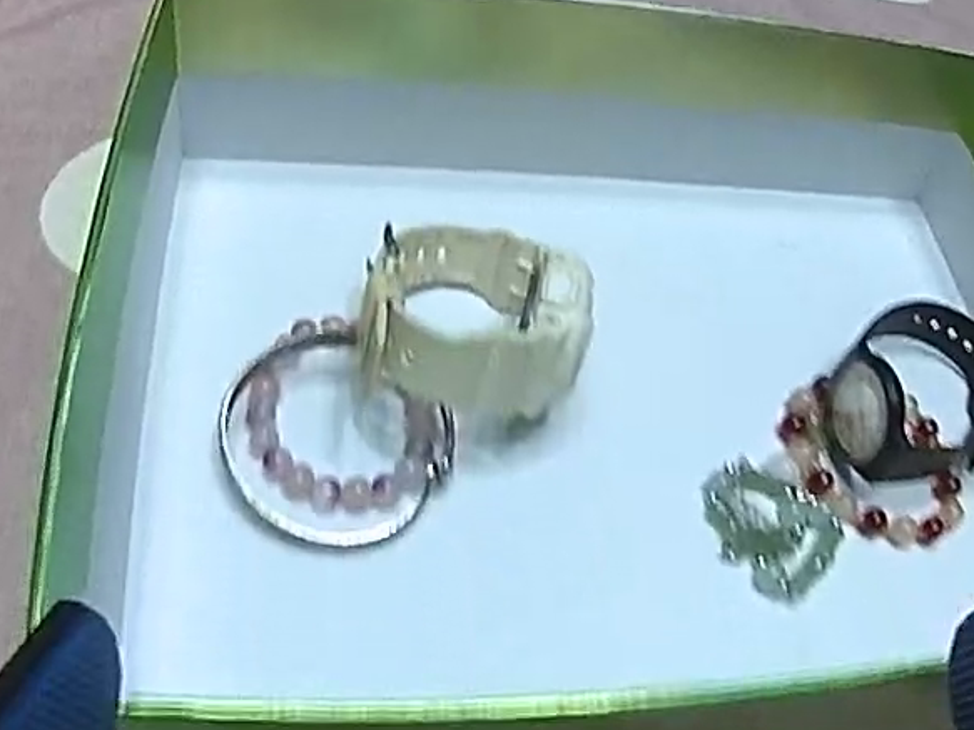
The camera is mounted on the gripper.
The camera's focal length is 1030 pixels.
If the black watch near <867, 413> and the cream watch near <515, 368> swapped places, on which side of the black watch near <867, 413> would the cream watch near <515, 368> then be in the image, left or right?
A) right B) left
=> A
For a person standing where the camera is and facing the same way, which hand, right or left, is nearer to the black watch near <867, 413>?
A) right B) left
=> A
